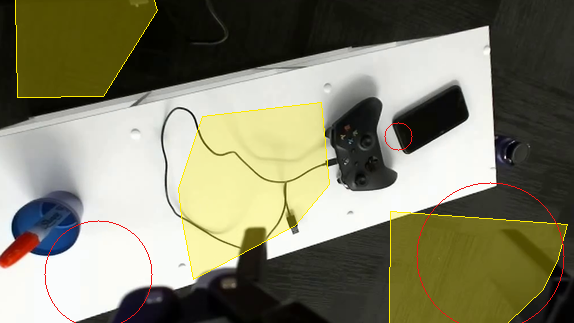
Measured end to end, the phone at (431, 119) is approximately 14 cm.
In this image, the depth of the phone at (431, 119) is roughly 74 cm.
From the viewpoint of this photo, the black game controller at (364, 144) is 66 cm away.
